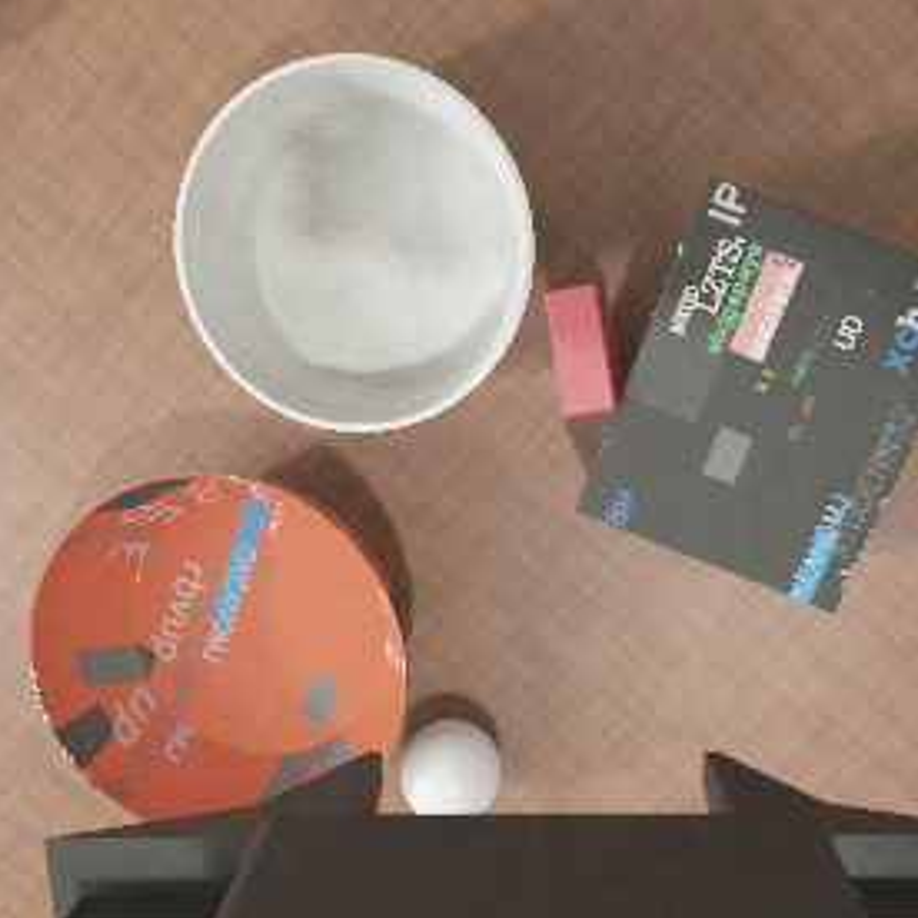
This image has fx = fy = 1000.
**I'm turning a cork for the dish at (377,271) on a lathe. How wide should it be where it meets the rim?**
About 119 mm.

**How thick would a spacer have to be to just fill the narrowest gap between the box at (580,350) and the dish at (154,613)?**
About 90 mm.

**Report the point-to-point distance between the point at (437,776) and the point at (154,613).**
About 137 mm.

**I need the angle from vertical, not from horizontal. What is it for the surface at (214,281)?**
About 10°.

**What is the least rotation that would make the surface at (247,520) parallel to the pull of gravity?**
About 90°.

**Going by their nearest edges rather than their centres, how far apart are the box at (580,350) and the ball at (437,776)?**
About 136 mm.

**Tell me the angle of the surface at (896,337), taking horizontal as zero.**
About 0°.

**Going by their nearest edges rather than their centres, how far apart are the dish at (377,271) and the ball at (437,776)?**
About 124 mm.

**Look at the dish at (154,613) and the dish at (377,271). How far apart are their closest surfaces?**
About 26 mm.

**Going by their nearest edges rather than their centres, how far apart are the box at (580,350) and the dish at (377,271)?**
About 7 mm.

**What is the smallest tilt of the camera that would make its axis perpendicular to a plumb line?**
About 75°.

